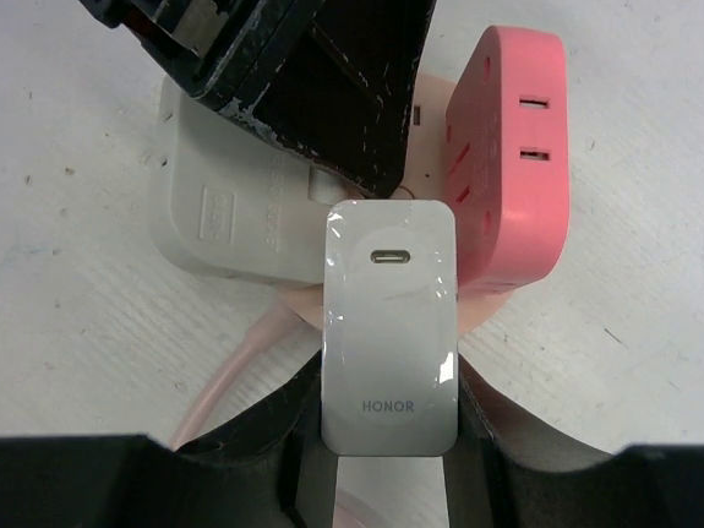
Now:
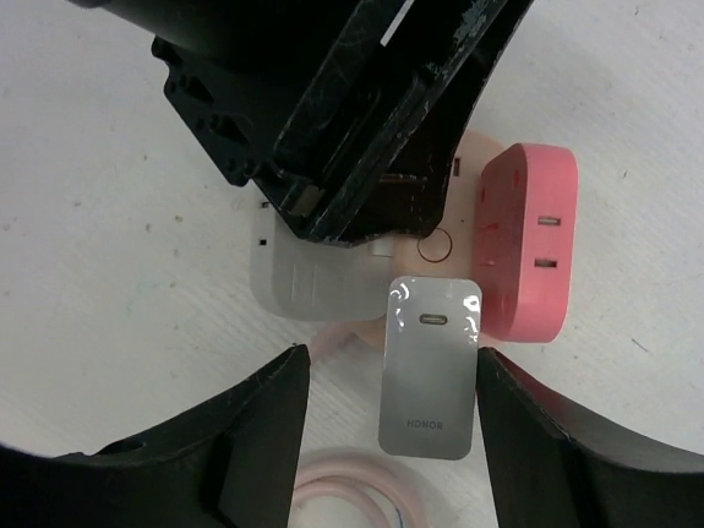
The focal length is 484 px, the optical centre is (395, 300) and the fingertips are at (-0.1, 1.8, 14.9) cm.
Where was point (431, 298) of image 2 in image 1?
[387, 227]
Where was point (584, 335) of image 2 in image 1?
[552, 323]
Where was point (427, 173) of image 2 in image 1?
[383, 93]
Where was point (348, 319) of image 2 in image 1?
[283, 278]
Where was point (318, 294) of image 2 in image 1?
[239, 232]
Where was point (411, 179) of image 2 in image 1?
[361, 81]
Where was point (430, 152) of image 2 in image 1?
[385, 56]
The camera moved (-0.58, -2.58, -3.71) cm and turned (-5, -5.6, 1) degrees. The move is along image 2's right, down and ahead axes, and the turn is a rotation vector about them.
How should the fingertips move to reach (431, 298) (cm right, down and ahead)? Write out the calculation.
Same point in image 1: (387, 227)
Lens distortion: small
Corrected for the turn = (387, 227) rotated by (5, 5.6, -1) degrees = (433, 183)
Parallax in y = 183 - 298 = -115 px
Pixels from centre = 183 - 300 = -117 px
Depth = (focal length · move down - pixels from centre · move ahead) / parallax = (484 · (-2.58) - (-117) · (-3.71)) / (-115) = (-1248.72 - 434.07) / (-115) = -1682.79 / (-115) = 14.6 cm
Right of the camera = (x - centre x) · depth / focal length = (431 - 395) · 14.6 / 484 = 1.1 cm
Down from the camera = (y - centre y) · depth / focal length = (298 - 300) · 14.6 / 484 = -0.1 cm
From the fingertips = (right, down, depth) - fingertips = (1.1, -0.1, 14.6) - (-0.1, 1.8, 14.9) = (1.2, -1.9, -0.3) cm
Would closing now pinch that exact spot? maybe
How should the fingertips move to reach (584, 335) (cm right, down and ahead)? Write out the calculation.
Same point in image 1: (552, 323)
Lens distortion: small
Corrected for the turn = (552, 323) rotated by (5, 5.6, -1) degrees = (606, 278)
Parallax in y = 278 - 335 = -57 px
Pixels from centre = 278 - 300 = -22 px
Depth = (focal length · move down - pixels from centre · move ahead) / parallax = (484 · (-2.58) - (-22) · (-3.71)) / (-57) = (-1248.72 - 81.62) / (-57) = -1330.34 / (-57) = 23.3 cm
Right of the camera = (x - centre x) · depth / focal length = (584 - 395) · 23.3 / 484 = 9.1 cm
Down from the camera = (y - centre y) · depth / focal length = (335 - 300) · 23.3 / 484 = 1.7 cm
From the fingertips = (right, down, depth) - fingertips = (9.1, 1.7, 23.3) - (-0.1, 1.8, 14.9) = (9.2, -0.1, 8.4) cm
Would closing now pinch that exact spot? no
